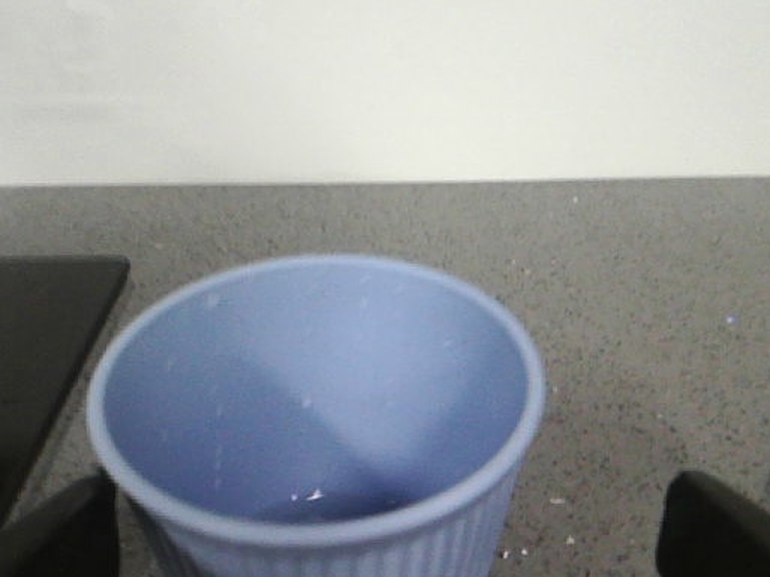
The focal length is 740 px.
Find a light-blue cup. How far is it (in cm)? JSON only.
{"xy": [313, 424], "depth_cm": 19.1}
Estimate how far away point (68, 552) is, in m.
0.091
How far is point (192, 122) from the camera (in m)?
0.434
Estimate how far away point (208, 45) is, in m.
0.408
